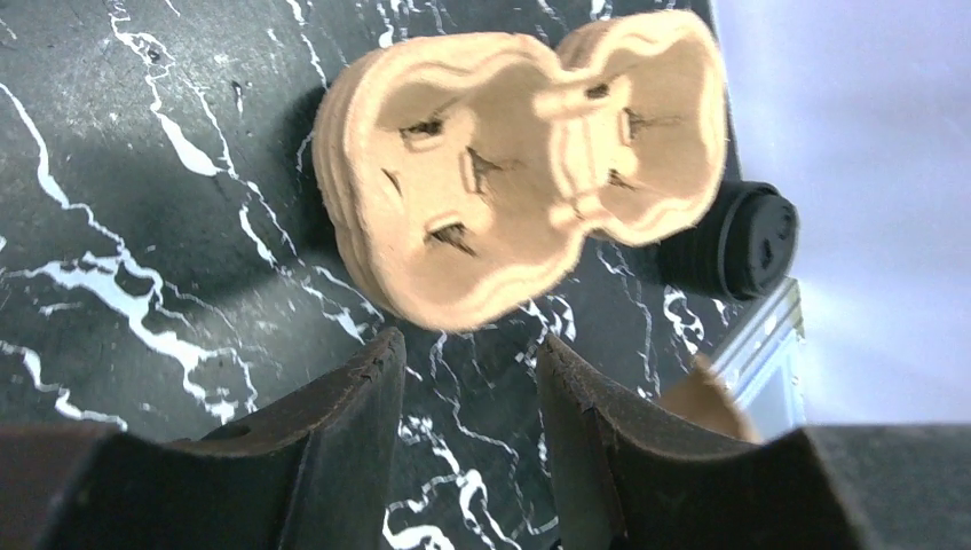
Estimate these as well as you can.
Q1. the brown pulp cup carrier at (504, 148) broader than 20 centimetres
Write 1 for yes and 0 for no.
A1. 0

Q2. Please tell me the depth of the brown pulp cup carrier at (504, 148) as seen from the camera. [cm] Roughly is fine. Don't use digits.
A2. Twenty-two centimetres

